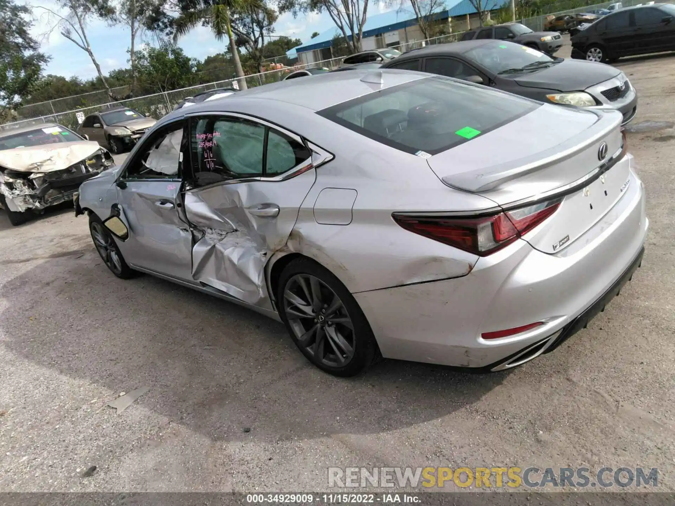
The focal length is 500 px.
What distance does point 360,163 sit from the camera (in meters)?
2.62

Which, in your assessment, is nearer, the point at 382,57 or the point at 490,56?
the point at 490,56

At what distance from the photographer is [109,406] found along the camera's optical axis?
330 centimetres

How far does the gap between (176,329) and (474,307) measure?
2.75m

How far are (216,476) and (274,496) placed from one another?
0.35 meters

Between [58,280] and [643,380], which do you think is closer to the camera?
[643,380]

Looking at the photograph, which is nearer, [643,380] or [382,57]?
[643,380]

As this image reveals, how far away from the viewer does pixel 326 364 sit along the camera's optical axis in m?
3.13

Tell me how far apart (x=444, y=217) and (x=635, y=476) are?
1361 millimetres

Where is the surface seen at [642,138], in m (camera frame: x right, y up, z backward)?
(4.17, 1.57, -6.91)

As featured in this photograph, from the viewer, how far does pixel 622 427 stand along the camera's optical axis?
2.38 meters

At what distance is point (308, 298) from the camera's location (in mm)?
3023

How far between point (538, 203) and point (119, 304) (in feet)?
13.2

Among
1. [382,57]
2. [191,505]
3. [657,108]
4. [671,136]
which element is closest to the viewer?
[191,505]

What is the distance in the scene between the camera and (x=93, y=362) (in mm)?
3873

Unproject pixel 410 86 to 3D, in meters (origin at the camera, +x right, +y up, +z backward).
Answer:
(0.49, 1.12, -3.39)

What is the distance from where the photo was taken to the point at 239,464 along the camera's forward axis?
260cm

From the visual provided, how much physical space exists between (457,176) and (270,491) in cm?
173

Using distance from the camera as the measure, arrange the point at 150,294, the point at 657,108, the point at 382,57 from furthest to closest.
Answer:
1. the point at 382,57
2. the point at 657,108
3. the point at 150,294

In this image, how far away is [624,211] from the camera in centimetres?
272

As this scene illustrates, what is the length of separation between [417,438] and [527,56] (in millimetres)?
7115

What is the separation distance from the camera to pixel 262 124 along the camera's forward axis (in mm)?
3135

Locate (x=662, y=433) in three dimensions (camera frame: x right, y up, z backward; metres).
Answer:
(1.49, -0.83, -2.31)
